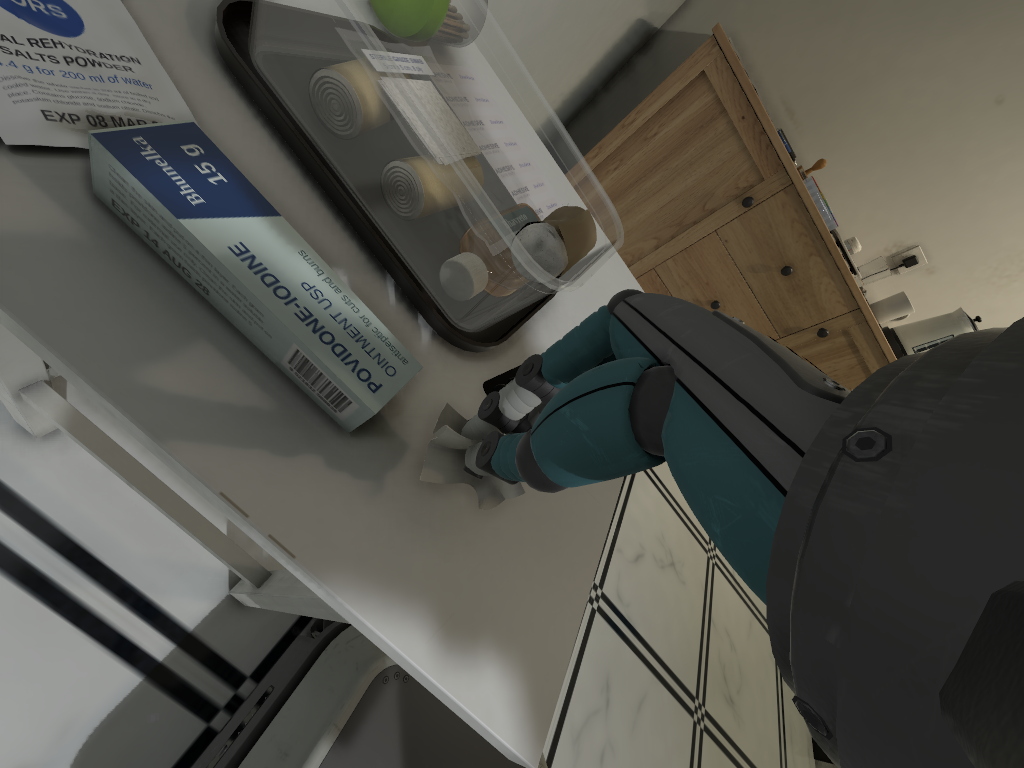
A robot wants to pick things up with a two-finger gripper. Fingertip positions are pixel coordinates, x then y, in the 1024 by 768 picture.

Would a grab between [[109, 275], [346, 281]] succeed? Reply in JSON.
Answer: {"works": true}

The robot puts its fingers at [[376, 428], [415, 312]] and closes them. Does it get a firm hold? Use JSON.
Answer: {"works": false, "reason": "finger_hits_object"}

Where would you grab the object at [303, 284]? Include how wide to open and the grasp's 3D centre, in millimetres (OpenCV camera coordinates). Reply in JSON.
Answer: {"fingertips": [[168, 343], [343, 268]], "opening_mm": 75, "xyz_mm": [-95, -33, 152]}

